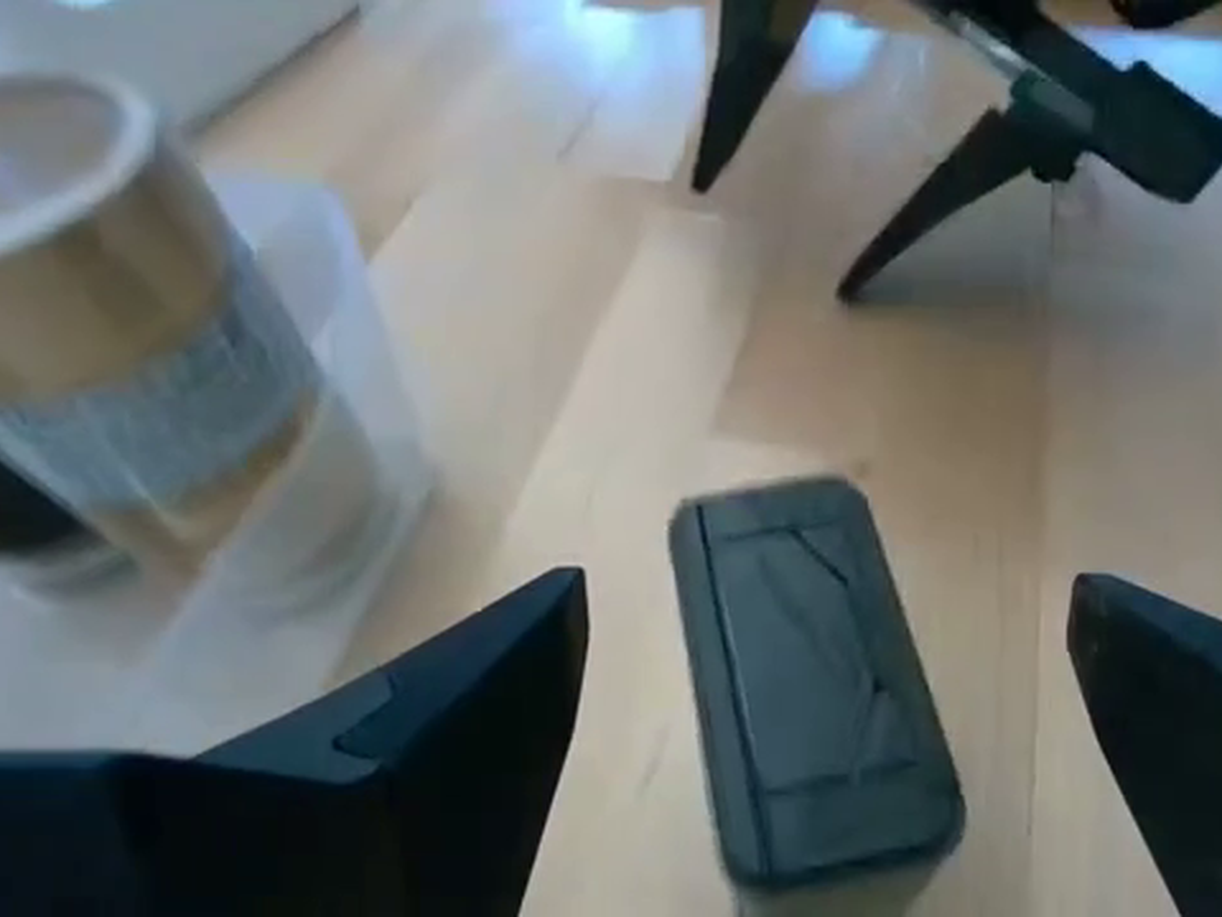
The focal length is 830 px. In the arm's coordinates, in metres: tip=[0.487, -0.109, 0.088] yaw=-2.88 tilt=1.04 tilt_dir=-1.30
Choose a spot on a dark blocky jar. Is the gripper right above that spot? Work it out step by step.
Dark blocky jar: at (808, 673)
Spot straight below the gripper: (808, 621)
Offset right in the picture ≈ -0.001 m
Offset up in the picture ≈ -0.008 m
Picture right, in the arm's axes = (cos(yaw), sin(yaw)) = (cos(-2.88), sin(-2.88)) = (-0.966, -0.259)
Picture up, in the arm's axes = (-sin(yaw), cos(yaw)) = (0.259, -0.966)
Move = offset right · picture right + offset up · picture up = -0.001 · (-0.966, -0.259) + (-0.008) · (0.259, -0.966) = (-0.001, 0.008) m
New position = tip + move = (0.487, -0.109) + (-0.001, 0.008) = (0.486, -0.101) m
Length of the move = √((-0.001)² + 0.008²) = 0.008 m
Lined up (within 0.02 m)? 0.008 < 0.02, so yes
